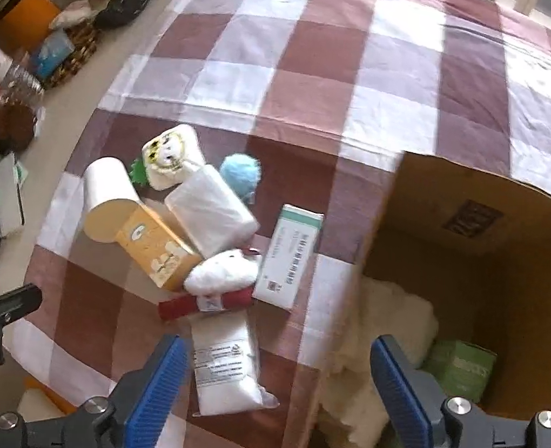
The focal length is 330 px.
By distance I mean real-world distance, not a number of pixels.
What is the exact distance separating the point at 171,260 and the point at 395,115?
0.909 feet

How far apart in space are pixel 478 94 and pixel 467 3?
0.210 meters

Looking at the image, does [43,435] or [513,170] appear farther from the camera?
[513,170]

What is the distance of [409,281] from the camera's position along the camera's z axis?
0.279m

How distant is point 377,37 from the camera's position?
0.373 m

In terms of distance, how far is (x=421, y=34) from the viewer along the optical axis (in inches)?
14.42

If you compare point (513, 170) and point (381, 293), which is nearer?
point (381, 293)

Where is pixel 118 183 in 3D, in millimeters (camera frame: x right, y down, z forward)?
(-160, -43, 311)

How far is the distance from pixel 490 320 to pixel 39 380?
0.519 m

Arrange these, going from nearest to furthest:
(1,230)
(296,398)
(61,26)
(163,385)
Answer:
(163,385)
(296,398)
(1,230)
(61,26)

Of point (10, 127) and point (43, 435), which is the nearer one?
point (43, 435)

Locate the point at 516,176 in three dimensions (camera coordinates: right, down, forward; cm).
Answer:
(26.7, -5.8, 29.7)

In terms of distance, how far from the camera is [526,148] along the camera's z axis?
30.3 cm

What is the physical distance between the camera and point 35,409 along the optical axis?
1.724ft

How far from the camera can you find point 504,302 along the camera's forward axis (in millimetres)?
227

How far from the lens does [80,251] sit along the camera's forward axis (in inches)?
13.95

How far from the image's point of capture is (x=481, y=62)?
344 millimetres

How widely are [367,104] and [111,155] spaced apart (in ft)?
1.047

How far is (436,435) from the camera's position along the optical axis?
0.208ft

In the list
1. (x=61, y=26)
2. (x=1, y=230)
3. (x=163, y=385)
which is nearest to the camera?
(x=163, y=385)

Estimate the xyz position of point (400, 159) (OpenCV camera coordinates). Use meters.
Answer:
(0.065, -0.034, 0.162)

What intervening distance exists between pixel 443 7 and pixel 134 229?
1.708 ft

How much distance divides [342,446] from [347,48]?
42.3cm
